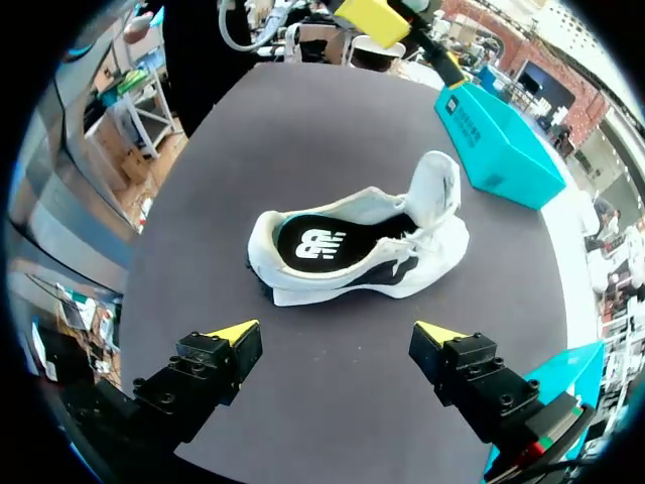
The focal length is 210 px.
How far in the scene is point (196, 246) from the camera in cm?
26.3

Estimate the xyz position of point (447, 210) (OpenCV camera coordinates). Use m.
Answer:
(0.078, -0.027, 0.134)

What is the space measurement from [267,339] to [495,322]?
0.35 metres

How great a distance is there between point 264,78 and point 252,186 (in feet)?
1.64

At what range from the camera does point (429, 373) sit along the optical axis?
8.1cm

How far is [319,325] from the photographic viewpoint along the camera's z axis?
0.805 feet

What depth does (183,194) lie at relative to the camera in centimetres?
29.5

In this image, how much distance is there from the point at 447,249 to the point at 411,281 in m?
0.06

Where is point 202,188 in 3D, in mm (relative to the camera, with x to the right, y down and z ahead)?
(-235, -104, 304)

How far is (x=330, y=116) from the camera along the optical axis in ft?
1.36

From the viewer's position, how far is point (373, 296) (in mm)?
267

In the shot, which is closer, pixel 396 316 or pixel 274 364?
pixel 274 364

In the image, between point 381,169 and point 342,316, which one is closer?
point 342,316

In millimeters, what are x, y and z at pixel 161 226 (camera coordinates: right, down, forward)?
(-297, -36, 267)

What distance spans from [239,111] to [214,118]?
2.65 inches

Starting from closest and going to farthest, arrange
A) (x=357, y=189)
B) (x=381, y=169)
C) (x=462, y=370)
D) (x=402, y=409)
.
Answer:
(x=462, y=370) → (x=402, y=409) → (x=357, y=189) → (x=381, y=169)

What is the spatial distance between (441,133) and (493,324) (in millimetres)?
471

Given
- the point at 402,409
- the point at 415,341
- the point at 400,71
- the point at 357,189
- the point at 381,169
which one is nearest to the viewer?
the point at 415,341

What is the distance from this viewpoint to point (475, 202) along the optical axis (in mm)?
365

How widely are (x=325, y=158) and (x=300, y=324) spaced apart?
27.6 cm

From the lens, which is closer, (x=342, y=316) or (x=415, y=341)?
(x=415, y=341)

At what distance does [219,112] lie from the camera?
0.40 meters

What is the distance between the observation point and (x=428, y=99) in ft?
1.81
